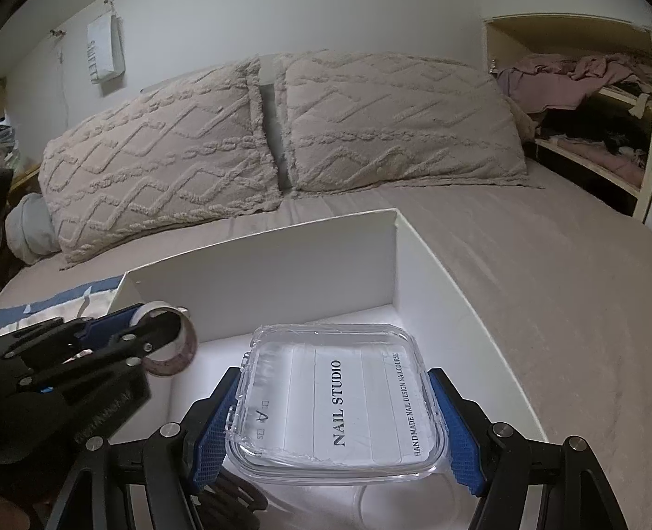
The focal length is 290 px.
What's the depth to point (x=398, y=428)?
81 mm

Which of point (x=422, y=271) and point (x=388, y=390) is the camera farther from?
Point (x=422, y=271)

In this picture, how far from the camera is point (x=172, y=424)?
68 mm

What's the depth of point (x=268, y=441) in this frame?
77 mm

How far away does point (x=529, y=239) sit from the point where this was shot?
417 mm

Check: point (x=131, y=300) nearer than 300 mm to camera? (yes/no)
Yes

